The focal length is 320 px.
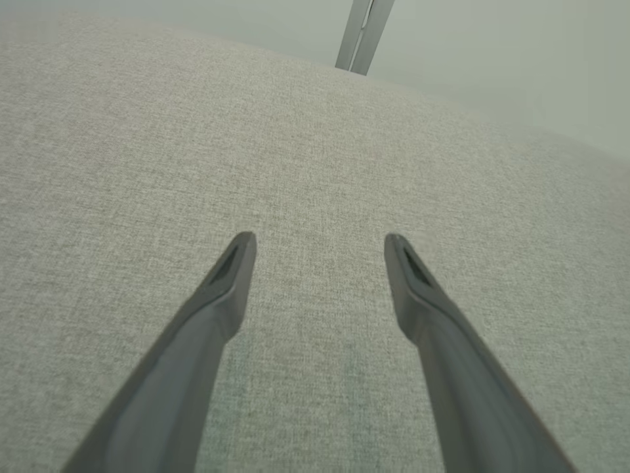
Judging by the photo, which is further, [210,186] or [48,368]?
[210,186]

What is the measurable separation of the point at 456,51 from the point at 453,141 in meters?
0.519

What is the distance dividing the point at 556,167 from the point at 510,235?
16.7 cm

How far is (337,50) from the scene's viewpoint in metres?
0.666

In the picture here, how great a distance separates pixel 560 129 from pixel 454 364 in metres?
1.013

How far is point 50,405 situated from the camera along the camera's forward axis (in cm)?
10.8

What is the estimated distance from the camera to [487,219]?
0.743 ft

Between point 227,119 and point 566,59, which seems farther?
point 566,59

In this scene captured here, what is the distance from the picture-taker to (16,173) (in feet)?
0.513

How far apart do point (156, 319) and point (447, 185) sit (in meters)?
0.211

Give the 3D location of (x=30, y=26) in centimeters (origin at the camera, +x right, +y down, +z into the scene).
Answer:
(-26.2, -19.3, 26.8)

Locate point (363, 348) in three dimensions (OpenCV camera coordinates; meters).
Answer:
(0.022, 0.051, 0.148)

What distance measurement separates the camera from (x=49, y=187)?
6.13 inches

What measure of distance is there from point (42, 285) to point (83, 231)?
29mm

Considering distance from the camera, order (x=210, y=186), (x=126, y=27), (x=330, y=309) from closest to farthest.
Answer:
1. (x=330, y=309)
2. (x=210, y=186)
3. (x=126, y=27)

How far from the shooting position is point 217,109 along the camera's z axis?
0.767 feet

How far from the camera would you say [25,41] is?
24.6cm

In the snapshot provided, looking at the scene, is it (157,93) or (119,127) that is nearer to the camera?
(119,127)

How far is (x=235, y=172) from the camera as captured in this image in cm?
19.4

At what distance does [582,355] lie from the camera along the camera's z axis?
17.5 centimetres

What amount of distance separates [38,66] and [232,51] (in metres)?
0.172

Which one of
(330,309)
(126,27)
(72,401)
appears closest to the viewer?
(72,401)

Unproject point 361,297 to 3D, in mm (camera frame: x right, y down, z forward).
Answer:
(24, 31, 162)
